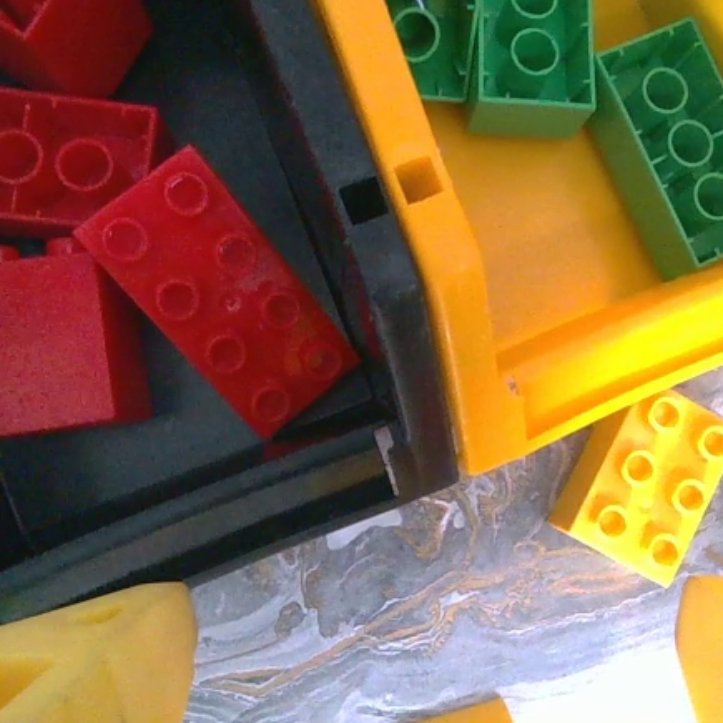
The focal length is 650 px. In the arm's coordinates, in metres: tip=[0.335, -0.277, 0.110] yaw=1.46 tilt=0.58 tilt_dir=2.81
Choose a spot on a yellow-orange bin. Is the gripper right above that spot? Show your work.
Yellow-orange bin: pixel (549, 255)
Going straight down, the gripper lands at: (386, 535)
Error right in the image ≈ 0.046 m
Error up in the image ≈ 0.080 m
Image right, in the arm's axes = (cos(yaw), sin(yaw)) = (cos(1.46), sin(1.46)) = (0.111, 0.994)
Image up, in the arm's axes = (-sin(yaw), cos(yaw)) = (-0.994, 0.111)
Move = error right * image right + error up * image up = 0.046 * (0.111, 0.994) + 0.080 * (-0.994, 0.111) = (-0.074, 0.055) m
Target = tip + move = (0.335, -0.277) + (-0.074, 0.055) = (0.261, -0.222) m
Length of the move = sqrt((-0.074)^2 + 0.055^2) = 0.092 m
Lined up (within 0.02 m)? 0.092 >= 0.02, so no
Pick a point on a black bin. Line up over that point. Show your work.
Black bin: pixel (308, 157)
Going straight down, the gripper lands at: (386, 535)
Error right in the image ≈ -0.019 m
Error up in the image ≈ 0.075 m
Image right, in the arm's axes = (cos(yaw), sin(yaw)) = (cos(1.46), sin(1.46)) = (0.111, 0.994)
Image up, in the arm's axes = (-sin(yaw), cos(yaw)) = (-0.994, 0.111)
Move = error right * image right + error up * image up = -0.019 * (0.111, 0.994) + 0.075 * (-0.994, 0.111) = (-0.077, -0.011) m
Target = tip + move = (0.335, -0.277) + (-0.077, -0.011) = (0.258, -0.288) m
Length of the move = sqrt((-0.077)^2 + (-0.011)^2) = 0.078 m
Already lined up (within 0.02 m)? 0.078 >= 0.02, so no
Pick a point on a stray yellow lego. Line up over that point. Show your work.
Stray yellow lego: pixel (647, 486)
Going straight down, the gripper lands at: (386, 535)
Error right in the image ≈ 0.068 m
Error up in the image ≈ 0.014 m
Image right, in the arm's axes = (cos(yaw), sin(yaw)) = (cos(1.46), sin(1.46)) = (0.111, 0.994)
Image up, in the arm's axes = (-sin(yaw), cos(yaw)) = (-0.994, 0.111)
Move = error right * image right + error up * image up = 0.068 * (0.111, 0.994) + 0.014 * (-0.994, 0.111) = (-0.006, 0.069) m
Target = tip + move = (0.335, -0.277) + (-0.006, 0.069) = (0.329, -0.208) m
Length of the move = sqrt((-0.006)^2 + 0.069^2) = 0.069 m
Already lined up (within 0.02 m)? 0.069 >= 0.02, so no
